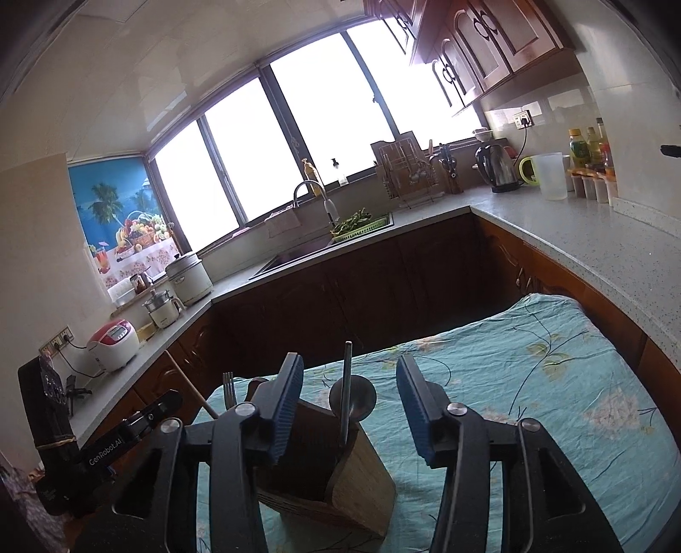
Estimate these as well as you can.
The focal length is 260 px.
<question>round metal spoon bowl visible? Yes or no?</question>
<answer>yes</answer>
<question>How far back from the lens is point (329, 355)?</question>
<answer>~129.8 cm</answer>
